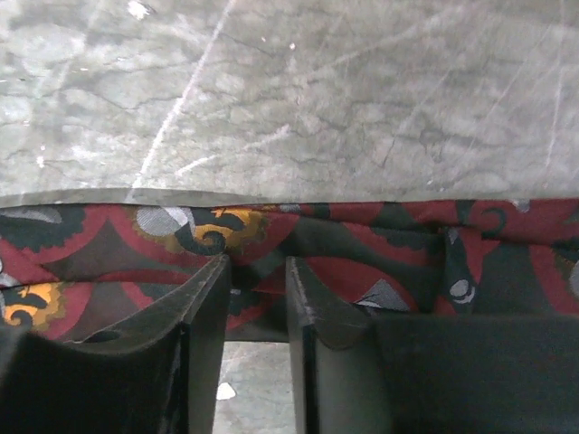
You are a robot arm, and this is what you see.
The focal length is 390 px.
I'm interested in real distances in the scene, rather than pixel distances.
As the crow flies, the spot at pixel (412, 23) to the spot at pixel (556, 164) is 76mm.
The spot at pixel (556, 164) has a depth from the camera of 150mm.
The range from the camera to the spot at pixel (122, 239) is 146mm.
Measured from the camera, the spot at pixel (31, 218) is 145mm away.
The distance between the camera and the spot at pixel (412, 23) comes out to 136mm.
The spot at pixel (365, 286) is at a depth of 154mm.
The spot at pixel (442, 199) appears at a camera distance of 153mm.
